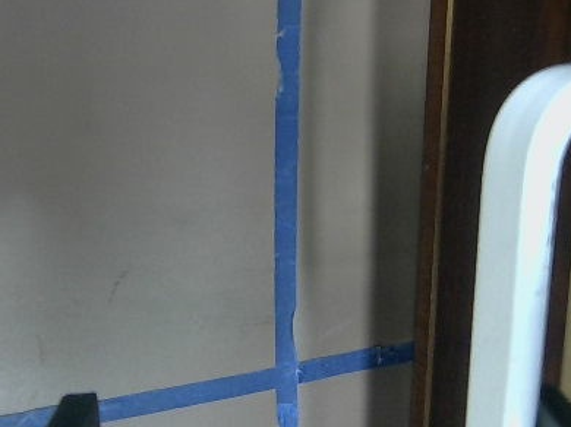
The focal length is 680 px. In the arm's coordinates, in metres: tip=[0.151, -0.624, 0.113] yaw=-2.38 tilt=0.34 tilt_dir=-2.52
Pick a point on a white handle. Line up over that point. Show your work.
White handle: pixel (524, 278)
Spot straight below the gripper: (186, 264)
Gap right in the picture ≈ 0.042 m
Gap up in the picture ≈ 0.034 m (measured in the arm's xy plane; from this camera angle, the point appears below the landing spot)
Picture right, in the arm's axes = (cos(yaw), sin(yaw)) = (cos(-2.38), sin(-2.38)) = (-0.724, -0.690)
Picture up, in the arm's axes = (-sin(yaw), cos(yaw)) = (0.690, -0.724)
Move = gap right · picture right + gap up · picture up = 0.042 · (-0.724, -0.690) + 0.034 · (0.690, -0.724) = (-0.007, -0.054) m
Target = tip + move = (0.151, -0.624) + (-0.007, -0.054) = (0.144, -0.678) m
Length of the move = √((-0.007)² + (-0.054)²) = 0.054 m
Lined up before the move (within 0.02 m)? 0.054 ≥ 0.02, so no
